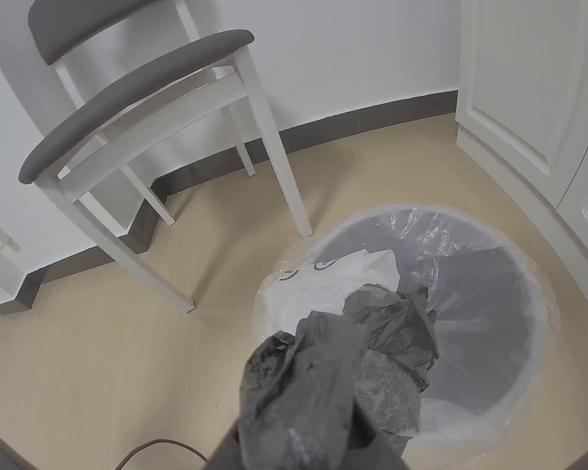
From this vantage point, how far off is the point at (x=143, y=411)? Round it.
It's about 39 cm away.

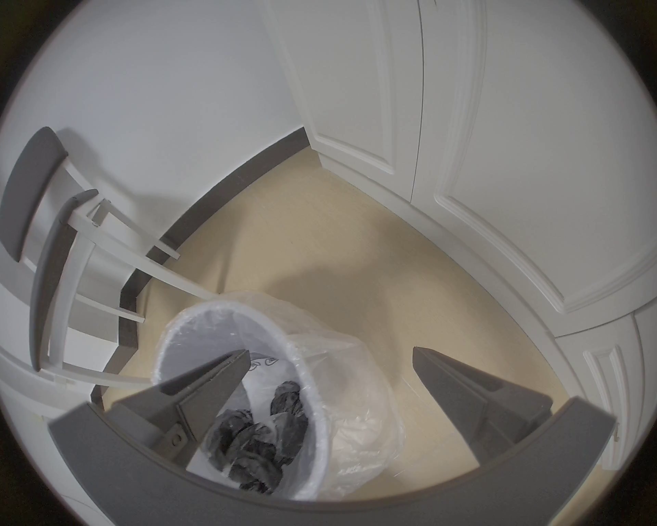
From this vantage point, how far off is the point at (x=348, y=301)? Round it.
It's about 38 cm away.

